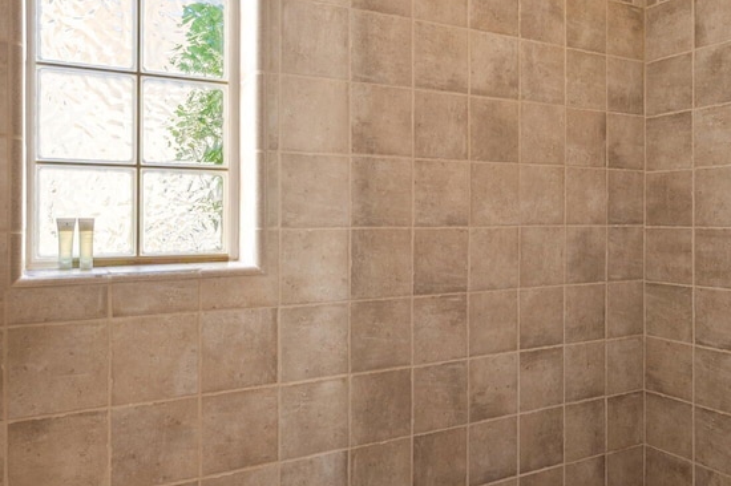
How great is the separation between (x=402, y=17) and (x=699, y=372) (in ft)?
5.03

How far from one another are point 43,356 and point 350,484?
87 centimetres

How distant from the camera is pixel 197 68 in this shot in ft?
5.36

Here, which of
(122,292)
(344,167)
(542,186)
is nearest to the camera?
(122,292)

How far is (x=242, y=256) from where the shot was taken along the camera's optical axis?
65.3 inches

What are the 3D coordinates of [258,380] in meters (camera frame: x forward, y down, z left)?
(1.57, 0.36, 0.28)

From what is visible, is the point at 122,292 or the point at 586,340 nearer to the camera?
the point at 122,292

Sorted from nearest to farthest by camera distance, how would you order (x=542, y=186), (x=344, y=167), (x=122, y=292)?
(x=122, y=292) < (x=344, y=167) < (x=542, y=186)

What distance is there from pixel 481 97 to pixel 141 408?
132cm

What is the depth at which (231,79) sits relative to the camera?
1.66m

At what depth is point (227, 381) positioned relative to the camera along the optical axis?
153cm

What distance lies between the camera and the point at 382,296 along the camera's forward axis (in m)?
1.74

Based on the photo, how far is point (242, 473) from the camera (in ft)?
5.07

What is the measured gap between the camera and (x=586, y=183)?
211 centimetres

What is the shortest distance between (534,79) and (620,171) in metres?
0.49

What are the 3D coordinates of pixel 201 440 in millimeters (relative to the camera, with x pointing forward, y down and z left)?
(1500, 491, 407)

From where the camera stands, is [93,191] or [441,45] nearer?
[93,191]

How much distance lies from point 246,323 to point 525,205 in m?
0.99

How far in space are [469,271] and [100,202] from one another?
1.07 metres

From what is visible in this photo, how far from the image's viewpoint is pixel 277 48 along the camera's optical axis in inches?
63.0

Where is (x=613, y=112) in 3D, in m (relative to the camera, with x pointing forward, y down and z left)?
(2.17, -0.47, -0.89)

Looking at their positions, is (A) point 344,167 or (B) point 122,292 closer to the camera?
(B) point 122,292

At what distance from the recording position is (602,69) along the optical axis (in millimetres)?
2146
